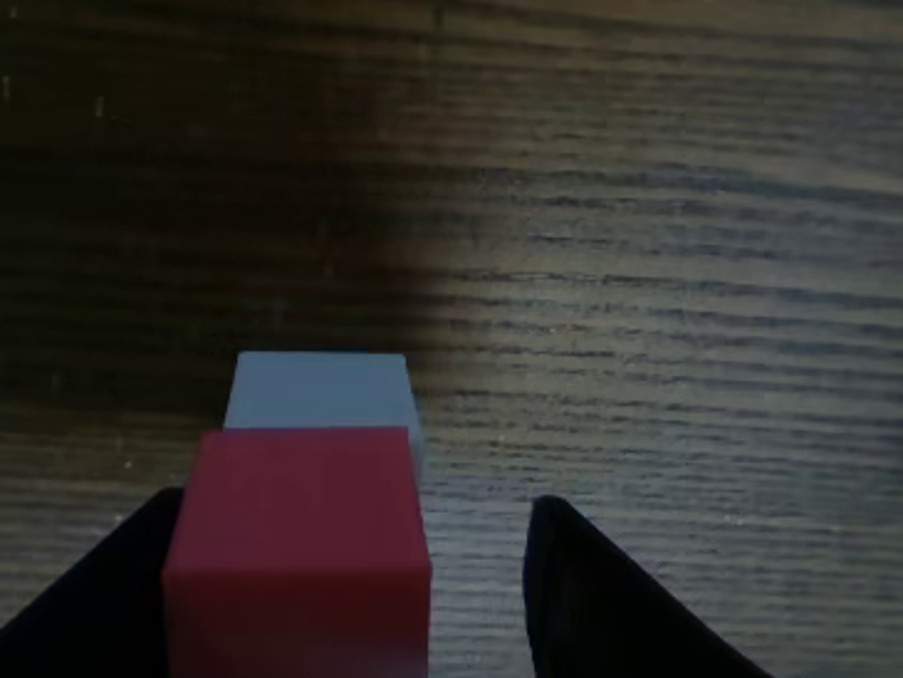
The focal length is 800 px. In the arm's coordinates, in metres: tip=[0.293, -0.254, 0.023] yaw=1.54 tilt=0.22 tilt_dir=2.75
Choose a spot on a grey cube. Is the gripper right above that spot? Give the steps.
Grey cube: pixel (317, 394)
Spot straight below the gripper: (342, 413)
Offset right in the image ~ -0.004 m
Offset up in the image ~ 0.012 m
Image right, in the arm's axes = (cos(yaw), sin(yaw)) = (cos(1.54), sin(1.54)) = (0.031, 1.000)
Image up, in the arm's axes = (-sin(yaw), cos(yaw)) = (-1.000, 0.031)
Move = offset right * image right + offset up * image up = -0.004 * (0.031, 1.000) + 0.012 * (-1.000, 0.031) = (-0.012, -0.004) m
Target = tip + move = (0.293, -0.254) + (-0.012, -0.004) = (0.281, -0.258) m
Distance to move = sqrt((-0.012)**2 + (-0.004)**2) = 0.013 m
Lined up (within 0.02 m)? 0.013 < 0.02, so yes
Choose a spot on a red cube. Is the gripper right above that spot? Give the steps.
Red cube: pixel (295, 557)
Spot straight below the gripper: (342, 413)
Offset right in the image ~ -0.006 m
Offset up in the image ~ 0.015 m (measured parallel to the ground, though from here the point appears below the landing spot)
Image right, in the arm's axes = (cos(yaw), sin(yaw)) = (cos(1.54), sin(1.54)) = (0.031, 1.000)
Image up, in the arm's axes = (-sin(yaw), cos(yaw)) = (-1.000, 0.031)
Move = offset right * image right + offset up * image up = -0.006 * (0.031, 1.000) + 0.015 * (-1.000, 0.031) = (-0.015, -0.006) m
Target = tip + move = (0.293, -0.254) + (-0.015, -0.006) = (0.278, -0.260) m
Distance to move = sqrt((-0.015)**2 + (-0.006)**2) = 0.016 m
Lined up (within 0.02 m)? 0.016 < 0.02, so yes
